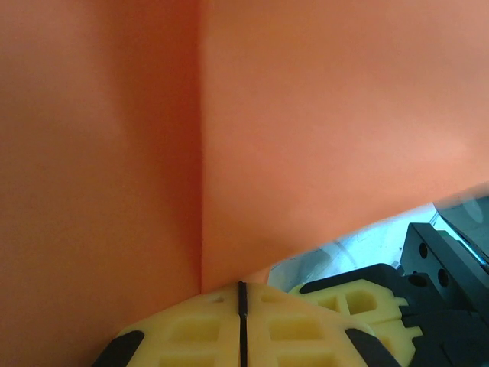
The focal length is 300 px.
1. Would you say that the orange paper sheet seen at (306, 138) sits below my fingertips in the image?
no
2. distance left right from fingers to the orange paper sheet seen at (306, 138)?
2cm right
